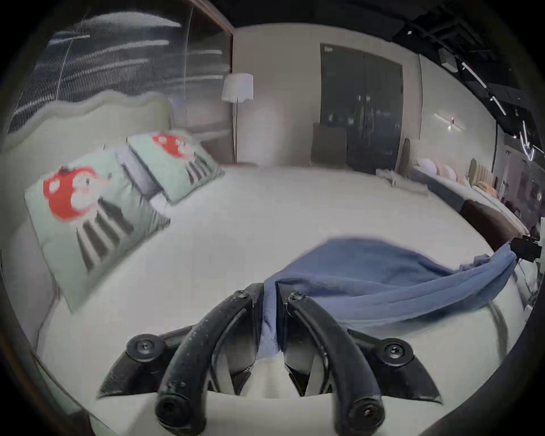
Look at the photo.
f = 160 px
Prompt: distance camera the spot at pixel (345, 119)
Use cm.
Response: Around 203.4 centimeters.

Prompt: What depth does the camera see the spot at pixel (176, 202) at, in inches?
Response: 22.8 inches or so.

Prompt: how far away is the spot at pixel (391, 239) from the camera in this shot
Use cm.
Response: Maybe 38.1 centimeters.

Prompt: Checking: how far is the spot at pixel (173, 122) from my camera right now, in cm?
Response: Approximately 99.6 centimeters.

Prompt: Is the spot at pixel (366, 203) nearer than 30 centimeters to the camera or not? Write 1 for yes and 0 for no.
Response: 0

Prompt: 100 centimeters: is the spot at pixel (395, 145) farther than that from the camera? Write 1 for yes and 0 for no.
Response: 1

